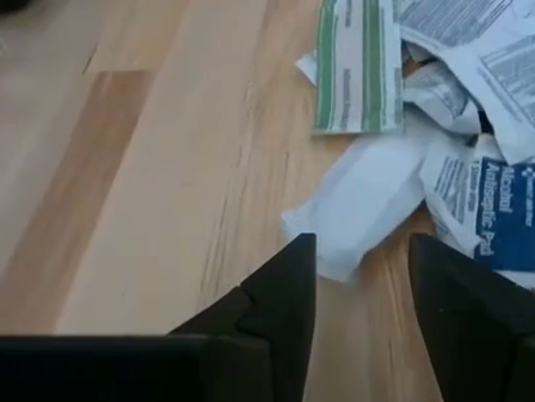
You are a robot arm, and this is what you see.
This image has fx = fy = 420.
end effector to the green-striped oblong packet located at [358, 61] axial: 2.9 in.
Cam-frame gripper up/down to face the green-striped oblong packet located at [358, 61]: Up.
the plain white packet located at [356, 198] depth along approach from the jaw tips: 1.0 in.
